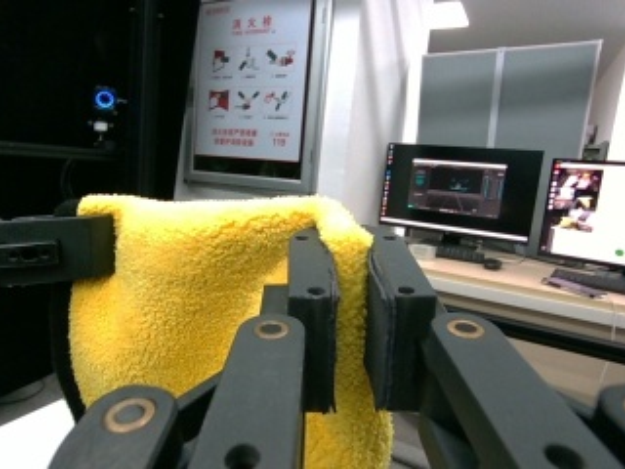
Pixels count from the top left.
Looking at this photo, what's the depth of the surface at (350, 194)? 160 centimetres
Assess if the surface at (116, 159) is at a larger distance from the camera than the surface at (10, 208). yes
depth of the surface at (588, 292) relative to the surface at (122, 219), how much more 110 centimetres
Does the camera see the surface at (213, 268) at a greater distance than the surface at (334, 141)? no
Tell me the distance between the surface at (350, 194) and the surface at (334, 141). 21 centimetres
